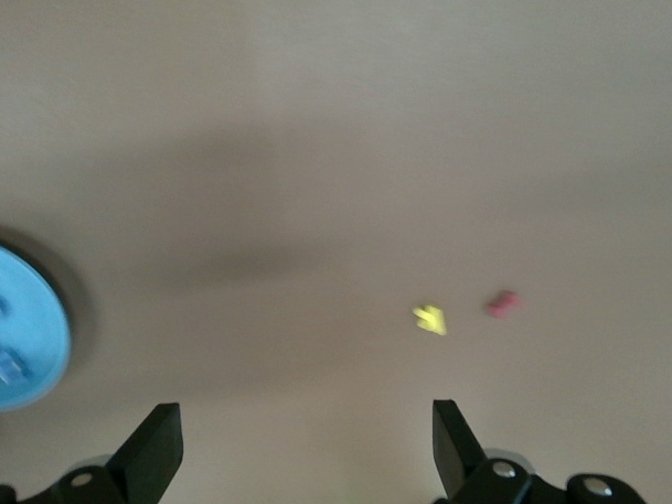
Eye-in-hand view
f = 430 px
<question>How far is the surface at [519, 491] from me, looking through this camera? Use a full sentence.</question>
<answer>From the viewpoint of this photo, the surface at [519, 491] is 9.6 centimeters away.</answer>
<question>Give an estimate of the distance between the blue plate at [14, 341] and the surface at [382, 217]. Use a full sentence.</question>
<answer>In the real scene, the blue plate at [14, 341] and the surface at [382, 217] are separated by 40.2 centimeters, point to point.</answer>
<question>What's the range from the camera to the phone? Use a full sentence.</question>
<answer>I can't answer that: there isn't a phone in the photo.</answer>
